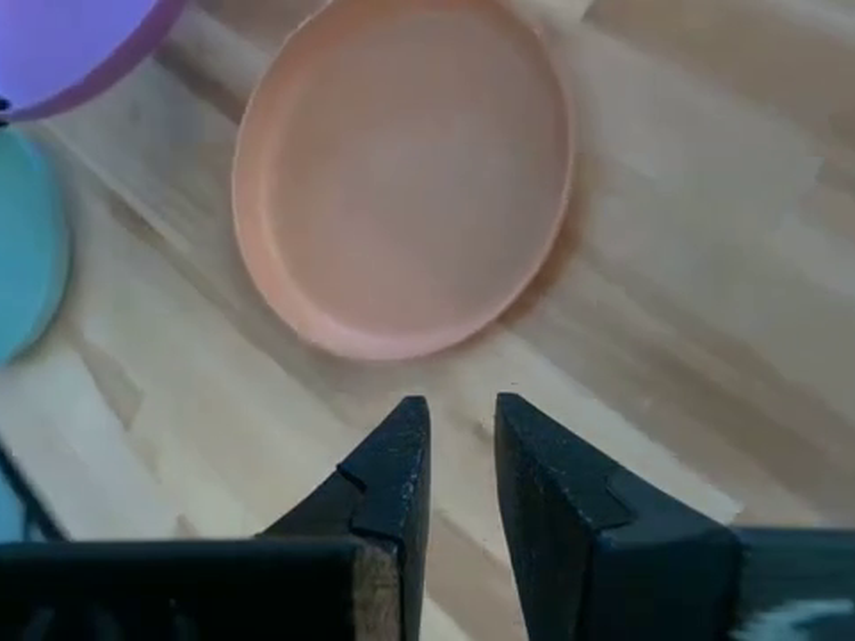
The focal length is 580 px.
Query: Tell me which way, left or right, the TCP should go for the tan plate @ (407, 152).
Result: left
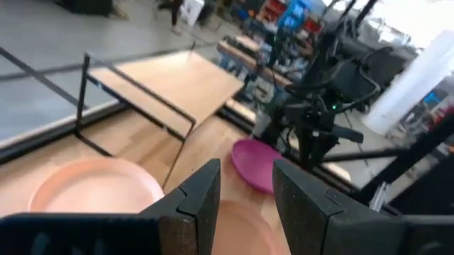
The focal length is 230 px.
Query: Tell me which way, left or right, the TCP should go for the pale pink plate @ (98, 184).
Result: left
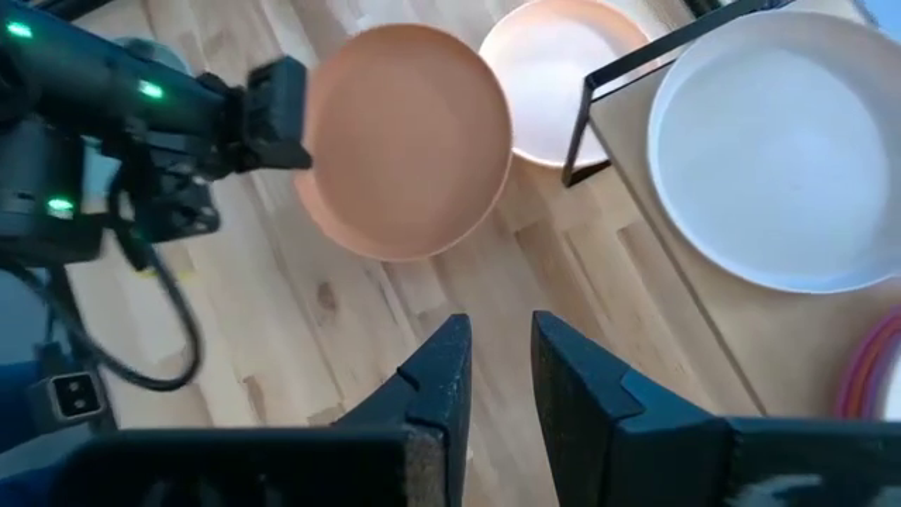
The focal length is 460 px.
Query: Tell me which way, left or right, the TCP should go for the tan plate @ (408, 141).
Result: left
